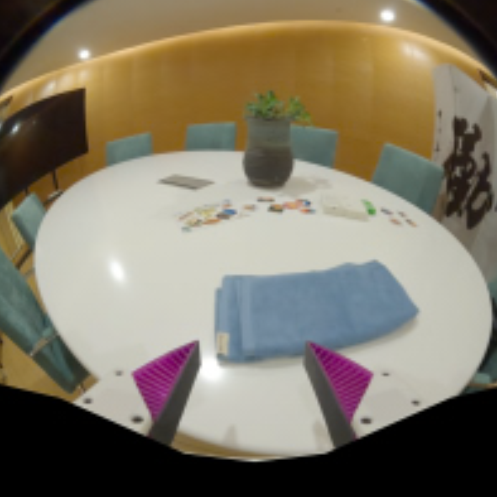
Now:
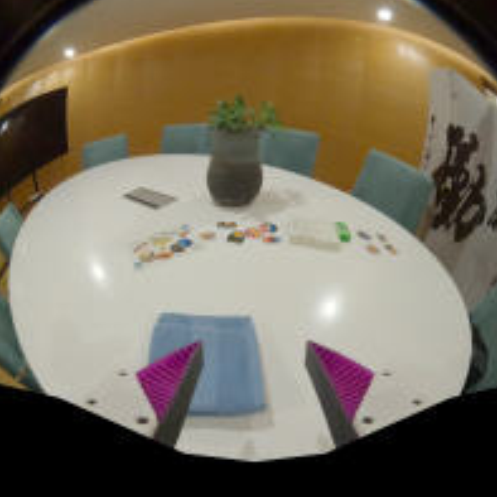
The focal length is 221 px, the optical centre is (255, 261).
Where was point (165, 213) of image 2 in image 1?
[204, 192]
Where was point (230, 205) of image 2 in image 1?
[266, 186]
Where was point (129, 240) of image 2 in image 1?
[173, 212]
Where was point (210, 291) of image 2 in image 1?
[260, 246]
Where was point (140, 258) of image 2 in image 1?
[187, 224]
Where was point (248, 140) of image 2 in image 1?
[282, 127]
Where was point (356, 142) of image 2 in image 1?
[371, 140]
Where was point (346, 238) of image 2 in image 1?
[372, 212]
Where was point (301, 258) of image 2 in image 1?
[336, 224]
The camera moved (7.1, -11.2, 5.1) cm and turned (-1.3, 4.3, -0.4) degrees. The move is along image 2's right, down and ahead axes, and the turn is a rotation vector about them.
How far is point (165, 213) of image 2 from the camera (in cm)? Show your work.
Match in image 1: (204, 192)
Lens distortion: too large to triangulate
Depth by eye: about 73.4 cm
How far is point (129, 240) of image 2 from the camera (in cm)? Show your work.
Match in image 1: (173, 212)
Lens distortion: too large to triangulate
Depth by eye: about 59.5 cm
